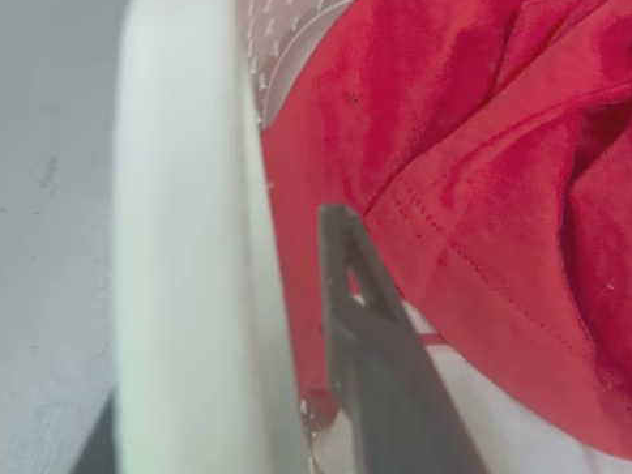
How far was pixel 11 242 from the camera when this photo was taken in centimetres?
40.6

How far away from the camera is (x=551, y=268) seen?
0.170 meters

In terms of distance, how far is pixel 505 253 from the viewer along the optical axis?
0.574ft

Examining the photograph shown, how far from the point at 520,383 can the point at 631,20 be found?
10.1 cm

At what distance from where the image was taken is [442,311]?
0.184 m

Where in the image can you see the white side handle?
[195,163]

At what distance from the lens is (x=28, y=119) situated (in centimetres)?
42.0

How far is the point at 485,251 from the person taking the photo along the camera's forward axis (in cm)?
17.7

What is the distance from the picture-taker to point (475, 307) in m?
0.180

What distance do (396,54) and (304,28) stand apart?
2.7cm

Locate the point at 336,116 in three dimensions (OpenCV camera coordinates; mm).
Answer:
(6, -35, 185)

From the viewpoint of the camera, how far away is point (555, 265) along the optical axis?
0.170 m

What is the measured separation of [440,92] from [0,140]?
1.114 ft

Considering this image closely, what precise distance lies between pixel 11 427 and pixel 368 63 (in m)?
0.340

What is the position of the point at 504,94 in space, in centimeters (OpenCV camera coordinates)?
(5.0, -3.8, 16.8)
